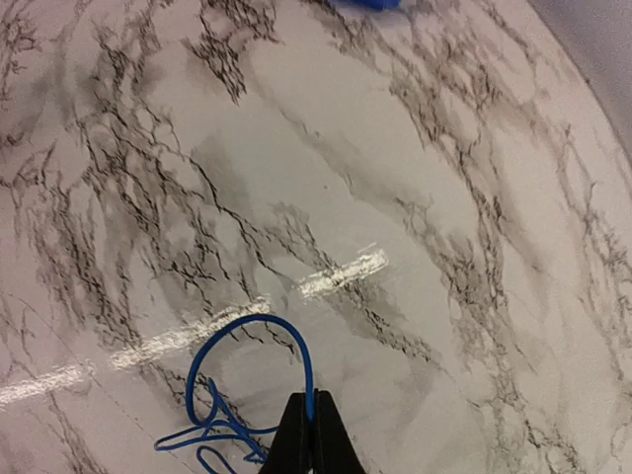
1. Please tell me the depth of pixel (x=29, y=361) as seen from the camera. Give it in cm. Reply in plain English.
As far as I can tell, pixel (x=29, y=361) is 15.6 cm from the camera.
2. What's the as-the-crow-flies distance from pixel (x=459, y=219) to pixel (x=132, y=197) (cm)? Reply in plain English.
As the crow flies, pixel (x=459, y=219) to pixel (x=132, y=197) is 19.5 cm.
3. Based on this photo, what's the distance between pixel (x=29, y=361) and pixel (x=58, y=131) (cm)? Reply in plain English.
Between pixel (x=29, y=361) and pixel (x=58, y=131), the distance is 15.6 cm.
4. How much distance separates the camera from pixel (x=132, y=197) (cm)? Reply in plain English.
In camera coordinates, pixel (x=132, y=197) has a depth of 18.1 cm.
